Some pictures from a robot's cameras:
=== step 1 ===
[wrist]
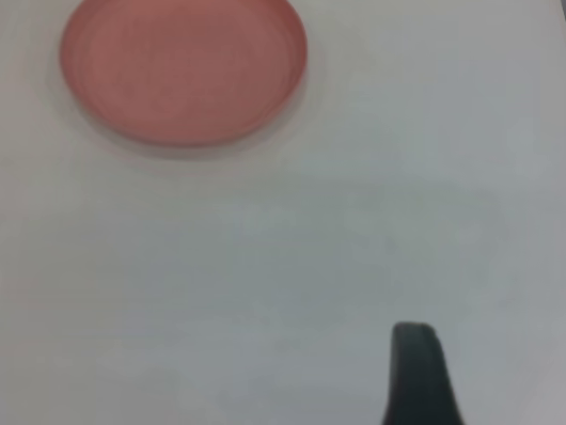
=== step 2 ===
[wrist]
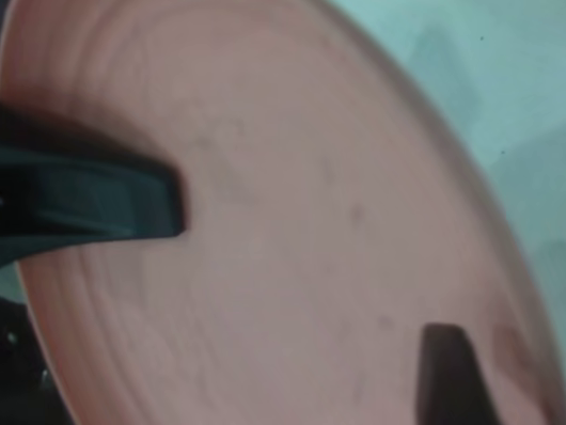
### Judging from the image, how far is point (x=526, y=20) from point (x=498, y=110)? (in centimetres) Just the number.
4

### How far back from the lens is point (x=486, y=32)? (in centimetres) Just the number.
29

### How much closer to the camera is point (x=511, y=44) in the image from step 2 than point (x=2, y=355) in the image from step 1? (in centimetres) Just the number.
15

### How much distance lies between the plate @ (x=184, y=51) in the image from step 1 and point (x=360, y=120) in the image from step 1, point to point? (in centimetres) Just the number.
16

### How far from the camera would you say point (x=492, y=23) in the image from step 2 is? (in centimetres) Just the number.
29

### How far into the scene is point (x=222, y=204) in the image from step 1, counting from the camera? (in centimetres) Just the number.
49

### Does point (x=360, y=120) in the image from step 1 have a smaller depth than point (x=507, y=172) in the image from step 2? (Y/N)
N

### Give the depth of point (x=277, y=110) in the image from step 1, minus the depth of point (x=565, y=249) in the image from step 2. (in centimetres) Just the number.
25

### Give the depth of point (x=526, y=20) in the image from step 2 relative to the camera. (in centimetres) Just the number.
28

